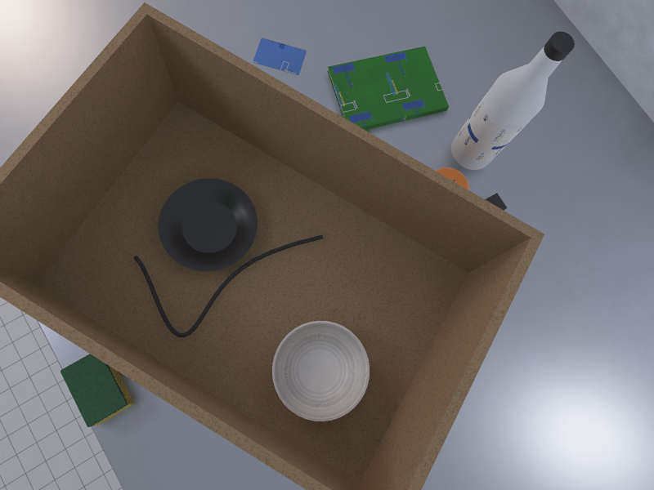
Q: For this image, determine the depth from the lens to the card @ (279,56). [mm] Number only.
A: 919
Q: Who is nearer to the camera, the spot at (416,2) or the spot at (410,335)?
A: spot at (410,335)
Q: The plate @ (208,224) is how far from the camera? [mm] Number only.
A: 820
